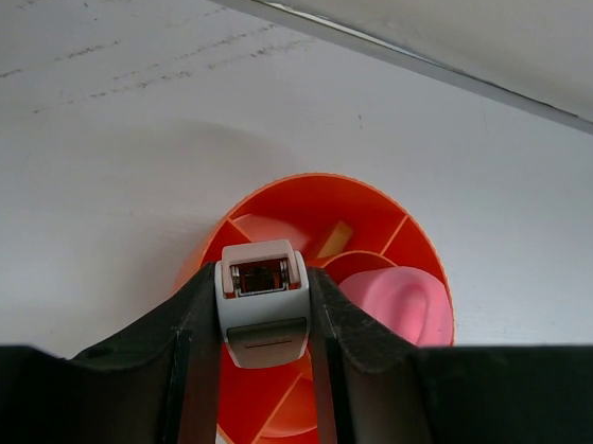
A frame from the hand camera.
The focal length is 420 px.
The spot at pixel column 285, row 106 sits 0.327 m from the camera.
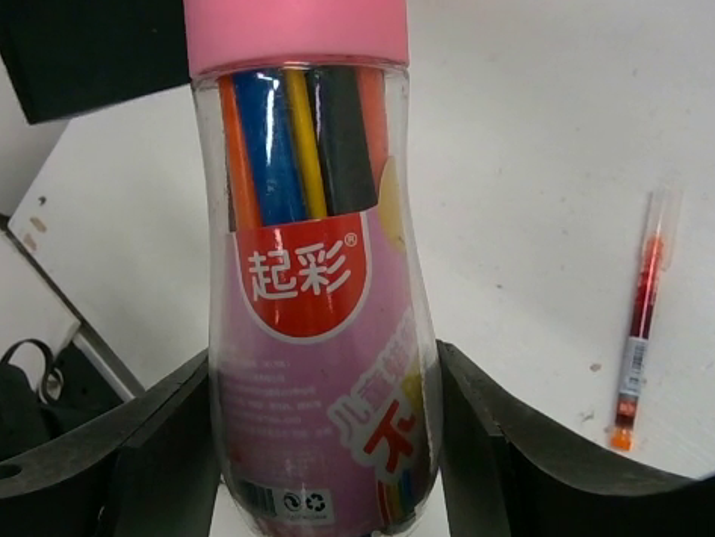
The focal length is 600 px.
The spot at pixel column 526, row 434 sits 0.087 m from the camera.
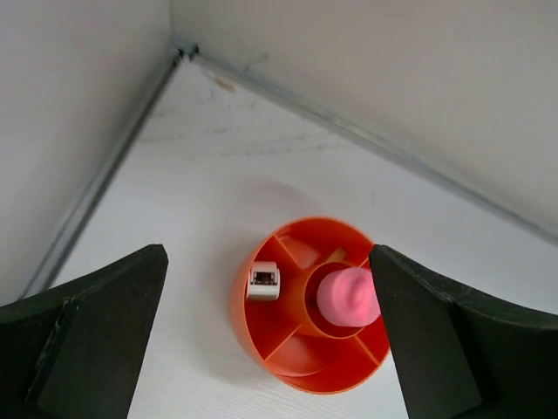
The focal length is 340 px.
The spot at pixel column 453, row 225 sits 0.486 m from the camera.
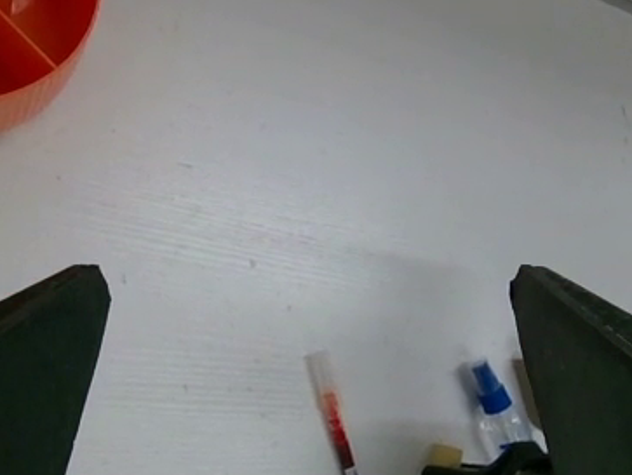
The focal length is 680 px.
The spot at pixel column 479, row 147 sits 0.587 m from the camera.
